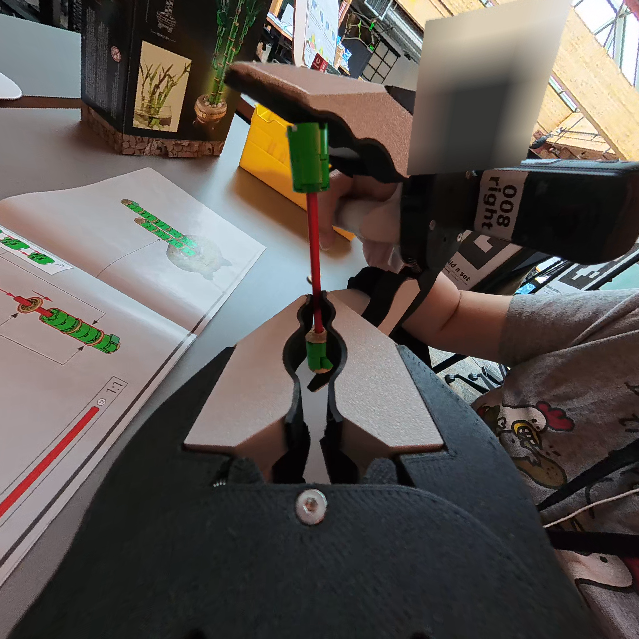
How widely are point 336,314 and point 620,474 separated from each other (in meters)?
0.332

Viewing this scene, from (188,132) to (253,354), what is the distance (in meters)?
0.435

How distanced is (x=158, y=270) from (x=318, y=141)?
0.224 m

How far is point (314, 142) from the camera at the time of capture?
9.8 centimetres

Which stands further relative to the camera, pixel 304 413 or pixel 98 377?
pixel 304 413

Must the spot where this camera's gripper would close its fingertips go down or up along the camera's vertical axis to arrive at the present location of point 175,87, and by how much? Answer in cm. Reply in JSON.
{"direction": "up", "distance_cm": 26.6}

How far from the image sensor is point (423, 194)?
154 mm

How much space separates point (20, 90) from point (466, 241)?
0.763m

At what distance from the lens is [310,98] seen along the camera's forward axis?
0.091 m

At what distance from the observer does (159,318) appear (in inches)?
8.98

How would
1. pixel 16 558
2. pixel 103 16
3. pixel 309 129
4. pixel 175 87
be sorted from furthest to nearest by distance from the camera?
pixel 175 87 > pixel 103 16 > pixel 16 558 > pixel 309 129

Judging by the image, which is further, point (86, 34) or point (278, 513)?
point (86, 34)

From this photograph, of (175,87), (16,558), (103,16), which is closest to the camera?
(16,558)

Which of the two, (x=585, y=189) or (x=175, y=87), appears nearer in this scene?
(x=585, y=189)

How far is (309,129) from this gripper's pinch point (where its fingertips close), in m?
0.078

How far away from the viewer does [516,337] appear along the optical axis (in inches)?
13.98

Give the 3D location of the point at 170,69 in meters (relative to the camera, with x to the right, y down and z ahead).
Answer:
(-0.170, -0.285, 0.305)

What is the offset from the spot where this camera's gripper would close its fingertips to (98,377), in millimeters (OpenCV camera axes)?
(-146, 53, 25)

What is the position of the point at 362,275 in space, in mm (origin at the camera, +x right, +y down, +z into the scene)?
(32, -33, 200)

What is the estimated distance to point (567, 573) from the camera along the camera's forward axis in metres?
0.234

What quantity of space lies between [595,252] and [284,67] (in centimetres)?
16.0

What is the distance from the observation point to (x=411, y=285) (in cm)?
18.0

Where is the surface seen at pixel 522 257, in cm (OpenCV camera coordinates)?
(44.0, -13.5, 58.1)

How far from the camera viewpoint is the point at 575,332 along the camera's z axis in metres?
0.315

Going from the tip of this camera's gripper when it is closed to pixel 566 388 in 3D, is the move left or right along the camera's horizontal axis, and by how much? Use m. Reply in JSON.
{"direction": "right", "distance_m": 0.280}

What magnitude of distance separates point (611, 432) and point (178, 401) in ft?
1.271

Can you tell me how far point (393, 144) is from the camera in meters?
0.124
